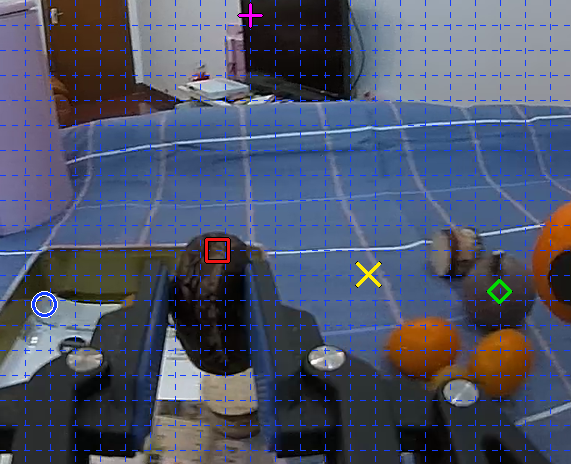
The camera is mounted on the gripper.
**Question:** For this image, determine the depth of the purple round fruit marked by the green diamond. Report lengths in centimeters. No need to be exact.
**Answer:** ~24 centimeters

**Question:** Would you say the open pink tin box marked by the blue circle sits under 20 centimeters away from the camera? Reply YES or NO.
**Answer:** NO

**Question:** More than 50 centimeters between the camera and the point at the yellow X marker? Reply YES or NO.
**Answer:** NO

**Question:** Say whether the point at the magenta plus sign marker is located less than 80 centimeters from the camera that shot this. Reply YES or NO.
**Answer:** NO

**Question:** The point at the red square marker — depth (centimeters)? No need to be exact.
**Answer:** ~12 centimeters

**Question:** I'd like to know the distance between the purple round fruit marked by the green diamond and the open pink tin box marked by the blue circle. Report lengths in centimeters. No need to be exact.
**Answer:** ~28 centimeters

